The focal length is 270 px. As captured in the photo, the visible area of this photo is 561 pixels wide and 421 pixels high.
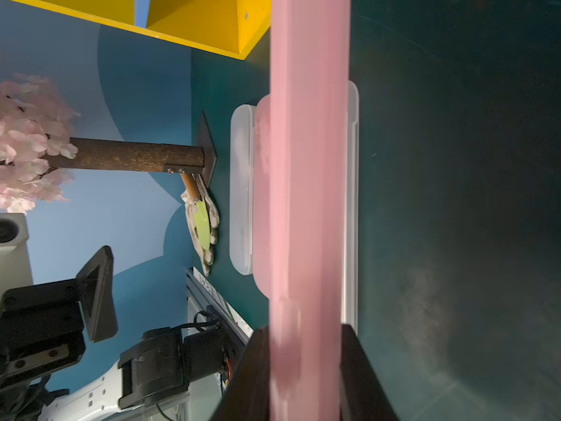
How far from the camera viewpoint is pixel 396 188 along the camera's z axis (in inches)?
7.41

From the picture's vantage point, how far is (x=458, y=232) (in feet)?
0.508

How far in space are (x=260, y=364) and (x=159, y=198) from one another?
0.714m

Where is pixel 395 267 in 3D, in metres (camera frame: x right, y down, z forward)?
(0.082, 0.037, 0.193)

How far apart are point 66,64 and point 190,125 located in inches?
10.93

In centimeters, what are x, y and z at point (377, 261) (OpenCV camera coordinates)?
(7.4, 3.5, 20.6)

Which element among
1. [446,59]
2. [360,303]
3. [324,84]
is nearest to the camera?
[324,84]

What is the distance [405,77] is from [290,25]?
14.9 cm

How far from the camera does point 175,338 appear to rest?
1.448ft

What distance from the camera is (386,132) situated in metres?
0.192

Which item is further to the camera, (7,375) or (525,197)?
(7,375)

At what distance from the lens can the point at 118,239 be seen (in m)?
0.694

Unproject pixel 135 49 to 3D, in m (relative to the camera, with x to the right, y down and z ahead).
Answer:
(-0.351, -0.366, 0.650)

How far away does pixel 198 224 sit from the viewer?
0.581 metres

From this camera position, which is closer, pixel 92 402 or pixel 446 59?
pixel 446 59

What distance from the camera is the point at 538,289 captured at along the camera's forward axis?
12.6cm

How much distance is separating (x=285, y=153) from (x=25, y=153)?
48.6cm

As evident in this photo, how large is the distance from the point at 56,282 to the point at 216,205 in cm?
28.8

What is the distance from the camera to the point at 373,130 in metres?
0.201

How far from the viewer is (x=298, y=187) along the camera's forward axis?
6.6 cm

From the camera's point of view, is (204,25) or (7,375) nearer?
(7,375)

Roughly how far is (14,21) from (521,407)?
0.899 m

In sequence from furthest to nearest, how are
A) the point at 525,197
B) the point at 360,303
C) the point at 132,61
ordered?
1. the point at 132,61
2. the point at 360,303
3. the point at 525,197
